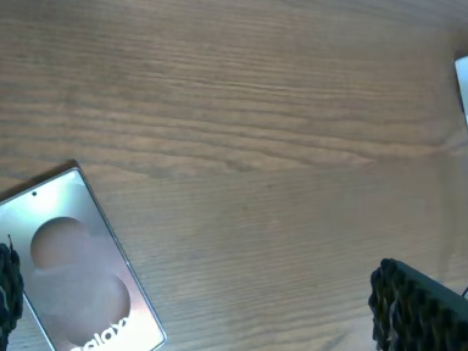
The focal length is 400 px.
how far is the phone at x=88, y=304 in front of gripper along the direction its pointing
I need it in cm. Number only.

15.0

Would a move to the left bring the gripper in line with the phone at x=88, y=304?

yes

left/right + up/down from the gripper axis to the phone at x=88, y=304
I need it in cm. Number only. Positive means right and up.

(-9.0, -17.7)

